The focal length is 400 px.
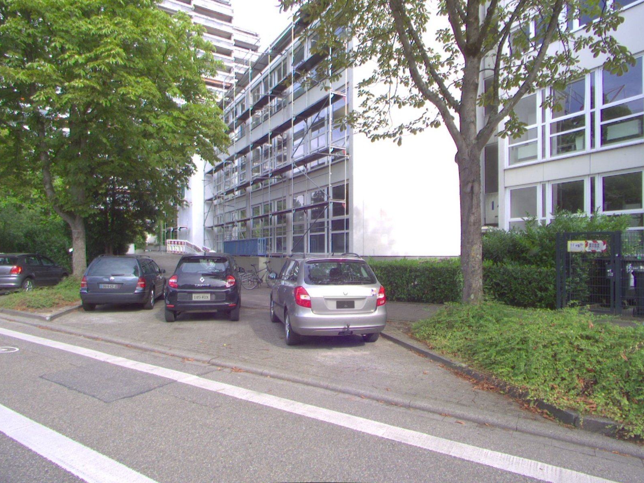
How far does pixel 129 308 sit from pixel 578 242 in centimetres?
1223

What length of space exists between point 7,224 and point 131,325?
26649 mm

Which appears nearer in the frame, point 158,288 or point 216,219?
point 158,288

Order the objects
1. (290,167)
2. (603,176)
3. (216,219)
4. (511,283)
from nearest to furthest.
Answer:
(511,283)
(603,176)
(290,167)
(216,219)

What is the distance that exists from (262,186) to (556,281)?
16933 millimetres

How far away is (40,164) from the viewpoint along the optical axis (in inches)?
643

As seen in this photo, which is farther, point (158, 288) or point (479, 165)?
point (158, 288)

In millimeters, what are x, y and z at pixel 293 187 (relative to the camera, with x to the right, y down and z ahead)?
(-1443, -2595, 19772)

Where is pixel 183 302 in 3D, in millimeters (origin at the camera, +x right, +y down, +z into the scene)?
(-3005, 1272, 8531)

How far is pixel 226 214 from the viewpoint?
26060 mm

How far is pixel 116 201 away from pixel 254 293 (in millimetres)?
9345

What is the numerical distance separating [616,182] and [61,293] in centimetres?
2075

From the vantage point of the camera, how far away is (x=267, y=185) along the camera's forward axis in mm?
23376

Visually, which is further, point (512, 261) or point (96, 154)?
point (96, 154)

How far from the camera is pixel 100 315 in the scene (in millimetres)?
9524

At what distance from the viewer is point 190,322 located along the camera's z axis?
8852 mm

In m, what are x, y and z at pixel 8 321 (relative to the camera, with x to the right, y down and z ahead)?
(-7.06, 1.73, 8.79)

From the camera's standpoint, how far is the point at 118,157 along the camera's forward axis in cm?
1708

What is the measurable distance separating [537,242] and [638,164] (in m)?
6.04

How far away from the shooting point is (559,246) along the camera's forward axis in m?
9.69

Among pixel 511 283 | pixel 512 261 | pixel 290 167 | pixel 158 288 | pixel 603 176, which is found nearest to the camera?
pixel 511 283

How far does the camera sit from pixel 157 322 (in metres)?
8.70

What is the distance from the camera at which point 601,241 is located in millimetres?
11386
